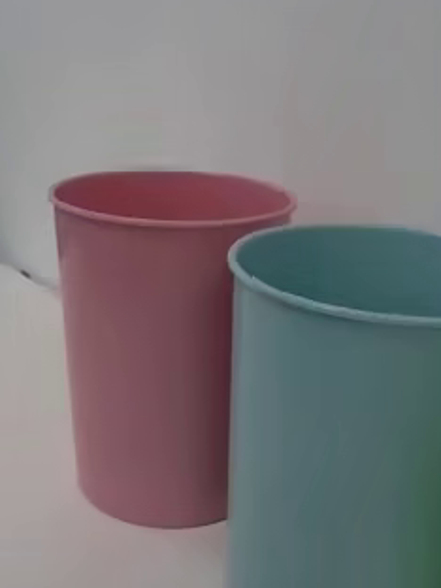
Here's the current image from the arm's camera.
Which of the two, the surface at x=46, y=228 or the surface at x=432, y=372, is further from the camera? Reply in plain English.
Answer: Comparing the surface at x=46, y=228 with the surface at x=432, y=372, the object at greater depth is the surface at x=46, y=228.
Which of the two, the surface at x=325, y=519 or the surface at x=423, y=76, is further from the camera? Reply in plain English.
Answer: Comparing the surface at x=325, y=519 with the surface at x=423, y=76, the object at greater depth is the surface at x=423, y=76.
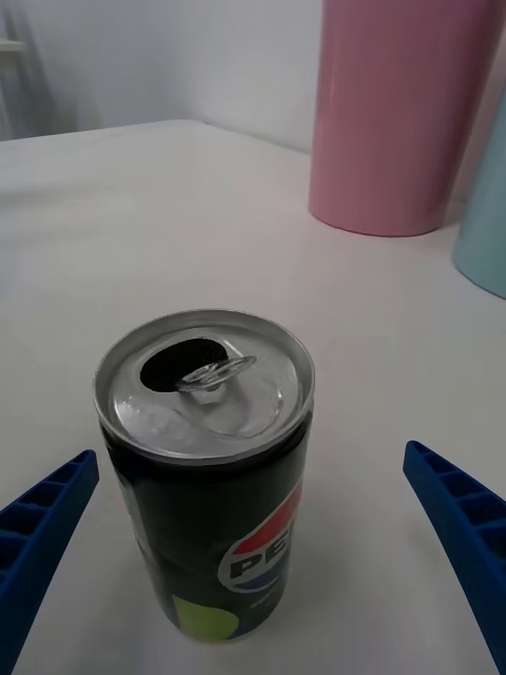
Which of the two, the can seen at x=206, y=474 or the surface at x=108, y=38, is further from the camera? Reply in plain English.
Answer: Comparing the can seen at x=206, y=474 with the surface at x=108, y=38, the object at greater depth is the surface at x=108, y=38.
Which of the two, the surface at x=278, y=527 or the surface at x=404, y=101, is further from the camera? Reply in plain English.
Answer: Comparing the surface at x=278, y=527 with the surface at x=404, y=101, the object at greater depth is the surface at x=404, y=101.
